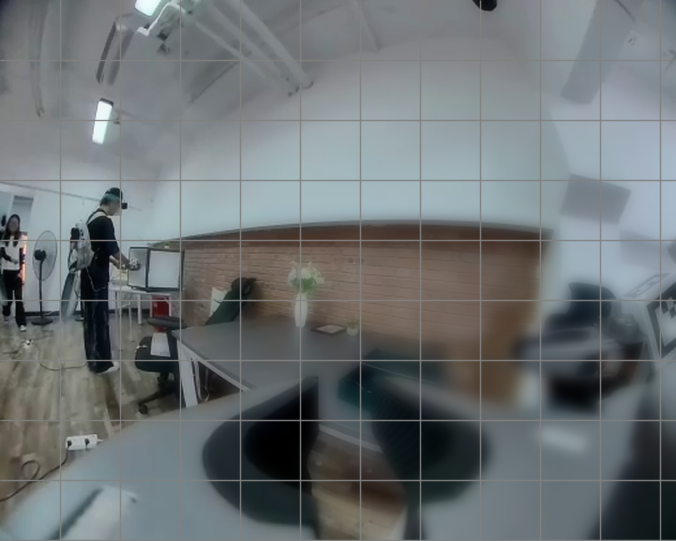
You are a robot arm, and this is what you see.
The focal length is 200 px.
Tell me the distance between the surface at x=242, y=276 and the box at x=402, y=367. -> 1588 mm
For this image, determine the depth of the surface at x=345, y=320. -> 1221 mm
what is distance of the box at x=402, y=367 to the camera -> 536 mm
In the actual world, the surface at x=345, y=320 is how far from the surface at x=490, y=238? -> 972 mm
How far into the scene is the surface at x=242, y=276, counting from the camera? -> 1690 mm
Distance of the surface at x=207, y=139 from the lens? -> 2049 mm
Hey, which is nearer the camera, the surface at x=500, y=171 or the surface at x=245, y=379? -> The surface at x=245, y=379
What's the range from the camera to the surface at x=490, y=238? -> 894 mm
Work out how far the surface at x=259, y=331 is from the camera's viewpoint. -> 987 mm
